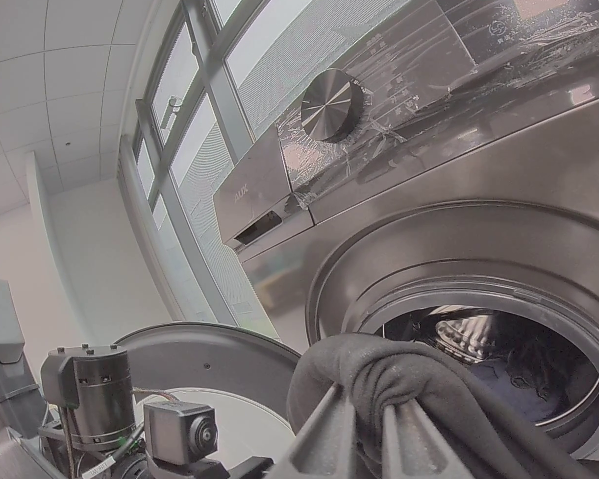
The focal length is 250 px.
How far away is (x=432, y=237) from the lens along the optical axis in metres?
0.18

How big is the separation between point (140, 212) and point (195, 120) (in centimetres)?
191.7

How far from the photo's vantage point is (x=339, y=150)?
0.20 metres

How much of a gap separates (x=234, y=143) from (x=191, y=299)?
2352 mm

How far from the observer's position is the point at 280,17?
111.8 centimetres

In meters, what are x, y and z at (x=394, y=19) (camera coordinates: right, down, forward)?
(0.059, -0.162, 0.141)

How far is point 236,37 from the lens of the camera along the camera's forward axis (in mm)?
1366

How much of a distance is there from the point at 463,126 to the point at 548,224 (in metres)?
0.09

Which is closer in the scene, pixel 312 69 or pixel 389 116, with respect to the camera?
pixel 389 116

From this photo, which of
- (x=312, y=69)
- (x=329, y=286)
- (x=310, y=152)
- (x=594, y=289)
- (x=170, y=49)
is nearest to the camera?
(x=594, y=289)

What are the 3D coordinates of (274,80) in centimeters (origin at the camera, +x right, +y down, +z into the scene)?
(-17.1, -85.8, 127.2)

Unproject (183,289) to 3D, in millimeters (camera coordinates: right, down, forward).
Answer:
(-1530, 637, 3274)

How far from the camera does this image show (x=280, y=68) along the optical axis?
1.22 m

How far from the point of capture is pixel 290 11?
1060 mm

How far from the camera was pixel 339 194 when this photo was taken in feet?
0.73

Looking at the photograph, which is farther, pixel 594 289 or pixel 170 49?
pixel 170 49

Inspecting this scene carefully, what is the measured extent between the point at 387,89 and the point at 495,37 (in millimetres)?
80

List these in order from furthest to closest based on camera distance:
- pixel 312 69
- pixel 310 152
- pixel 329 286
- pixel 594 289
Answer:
pixel 312 69 > pixel 329 286 > pixel 310 152 > pixel 594 289

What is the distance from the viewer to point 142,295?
328.3 cm

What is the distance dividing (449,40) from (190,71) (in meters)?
2.22

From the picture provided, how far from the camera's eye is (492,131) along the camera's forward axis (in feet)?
0.39

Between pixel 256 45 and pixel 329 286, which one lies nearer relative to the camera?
pixel 329 286

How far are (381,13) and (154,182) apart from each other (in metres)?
3.01
